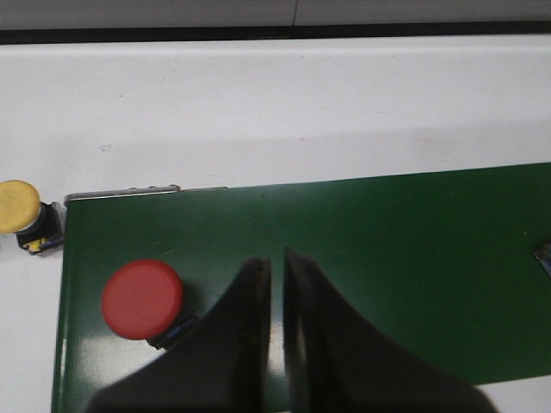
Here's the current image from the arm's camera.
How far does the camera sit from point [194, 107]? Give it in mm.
Its depth is about 405 mm.
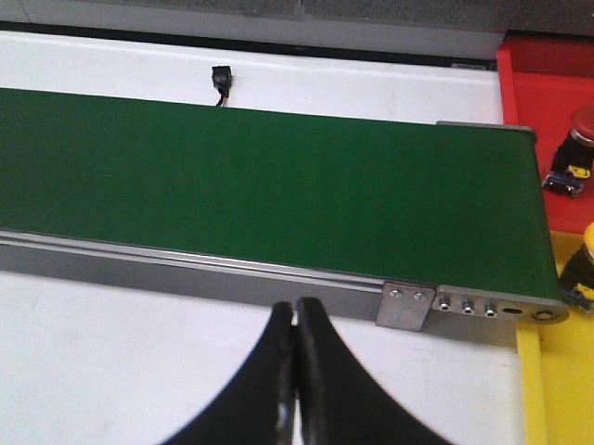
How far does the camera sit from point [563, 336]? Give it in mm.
Its depth is about 339 mm.
